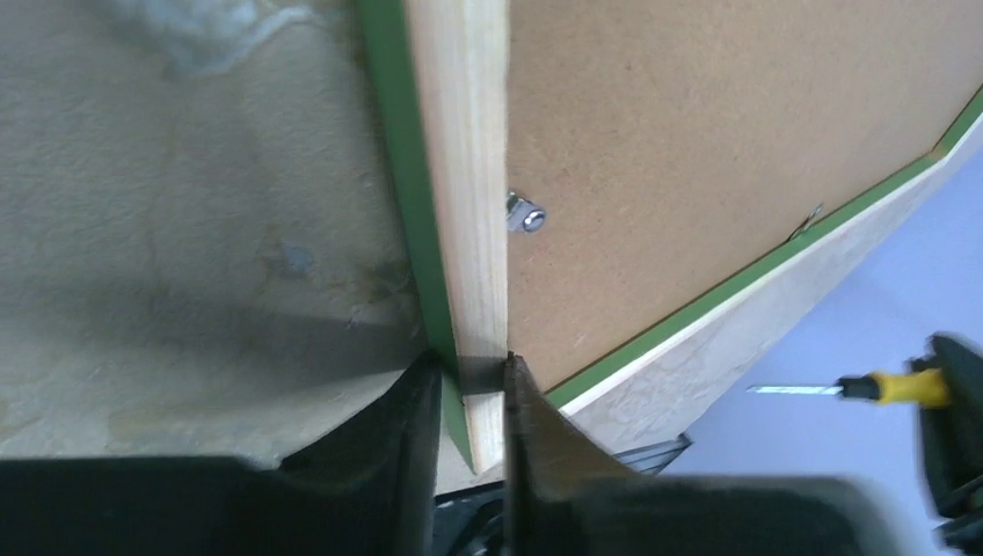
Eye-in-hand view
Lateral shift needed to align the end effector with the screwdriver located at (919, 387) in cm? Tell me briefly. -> Probably 23 cm to the right.
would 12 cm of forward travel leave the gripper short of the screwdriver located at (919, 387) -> no
